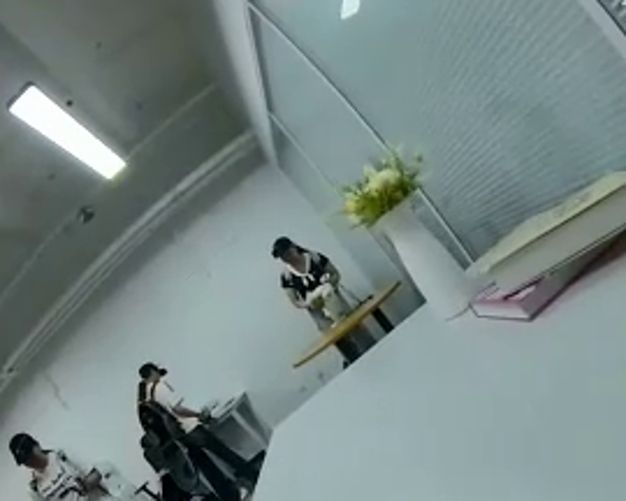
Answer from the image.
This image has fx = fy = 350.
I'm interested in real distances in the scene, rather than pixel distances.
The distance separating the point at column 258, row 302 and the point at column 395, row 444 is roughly 3720 millimeters.
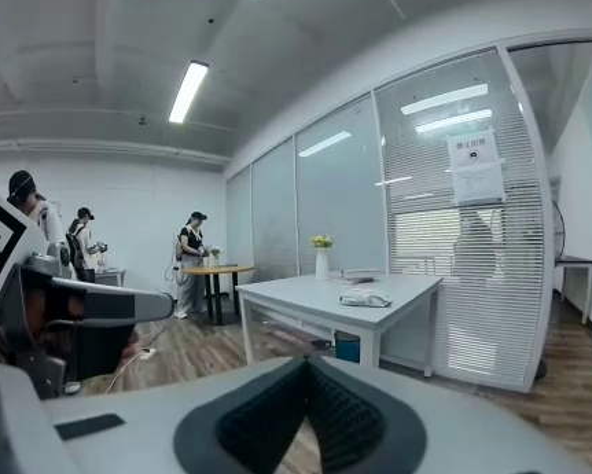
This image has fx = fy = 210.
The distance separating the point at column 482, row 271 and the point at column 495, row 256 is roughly 125 millimeters.
